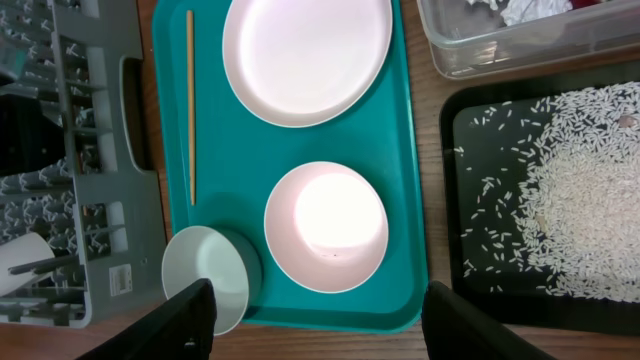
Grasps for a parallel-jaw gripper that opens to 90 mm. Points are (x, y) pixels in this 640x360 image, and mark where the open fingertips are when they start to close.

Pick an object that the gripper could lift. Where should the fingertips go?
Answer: [[242, 286], [279, 298]]

